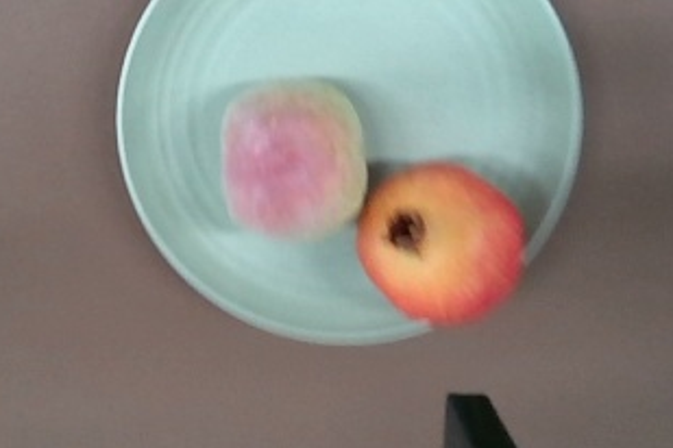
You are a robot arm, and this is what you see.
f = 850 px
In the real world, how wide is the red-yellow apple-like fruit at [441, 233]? 7.8 cm
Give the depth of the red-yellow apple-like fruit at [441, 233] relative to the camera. 38.9 cm
